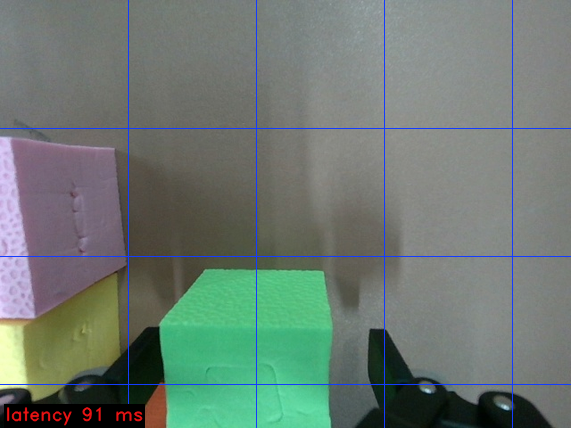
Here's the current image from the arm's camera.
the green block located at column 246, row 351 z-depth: 11.6 centimetres
